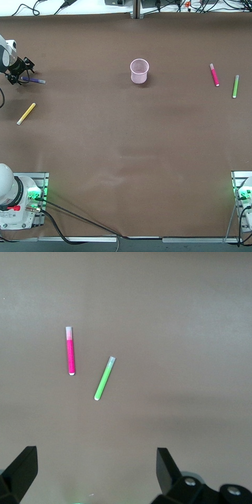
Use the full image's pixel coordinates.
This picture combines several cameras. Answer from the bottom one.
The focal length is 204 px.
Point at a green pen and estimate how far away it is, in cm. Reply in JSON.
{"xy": [105, 379], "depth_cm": 57.6}
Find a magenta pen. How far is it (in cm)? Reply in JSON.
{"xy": [70, 350], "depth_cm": 56.0}
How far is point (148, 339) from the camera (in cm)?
56.8
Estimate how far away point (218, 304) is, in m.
0.556
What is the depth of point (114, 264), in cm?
53.2
